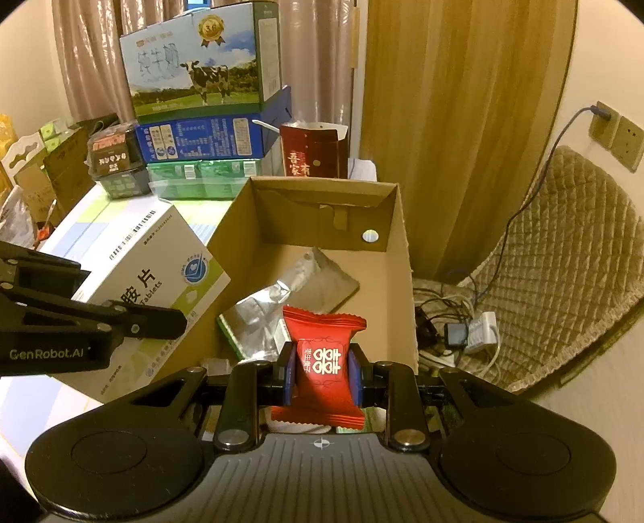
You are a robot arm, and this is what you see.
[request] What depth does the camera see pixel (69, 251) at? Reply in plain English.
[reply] The distance between the lens and pixel (69, 251) is 508 millimetres.
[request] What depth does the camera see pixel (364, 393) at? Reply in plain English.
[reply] The distance between the lens and pixel (364, 393) is 99 millimetres.
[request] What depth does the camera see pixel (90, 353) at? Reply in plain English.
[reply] The distance between the lens and pixel (90, 353) is 94 millimetres.
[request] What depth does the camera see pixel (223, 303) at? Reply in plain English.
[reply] The distance between the lens and pixel (223, 303) is 362 millimetres.
